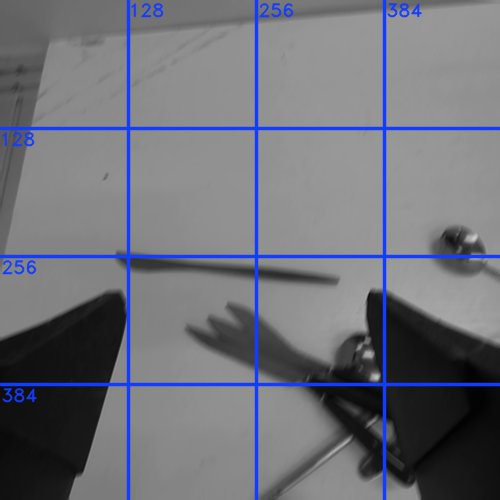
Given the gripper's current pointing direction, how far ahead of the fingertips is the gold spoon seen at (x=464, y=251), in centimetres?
14
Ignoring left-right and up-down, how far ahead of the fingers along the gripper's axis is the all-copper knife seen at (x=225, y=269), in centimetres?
15
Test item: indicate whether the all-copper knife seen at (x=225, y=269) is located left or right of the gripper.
left
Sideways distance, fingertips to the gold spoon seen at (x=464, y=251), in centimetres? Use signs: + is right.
18
